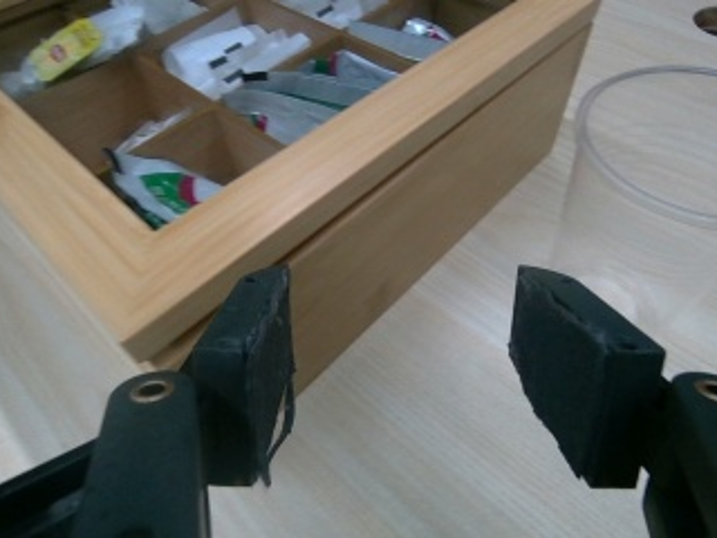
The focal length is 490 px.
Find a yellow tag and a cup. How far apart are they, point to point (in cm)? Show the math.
Yellow tag: at (72, 43), depth ≈ 20.9 cm
Cup: at (704, 169), depth ≈ 16.5 cm
Gap in the image plane ≈ 25.0 cm
Depth gap = 20.9 - 16.5 = 4.4 cm
Straight-line distance = √(gap in the image plane² + depth gap²) = √(25.0² + 4.4²) = 25.4 cm
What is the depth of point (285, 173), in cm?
14.1
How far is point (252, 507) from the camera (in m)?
0.171
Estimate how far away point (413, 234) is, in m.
0.195
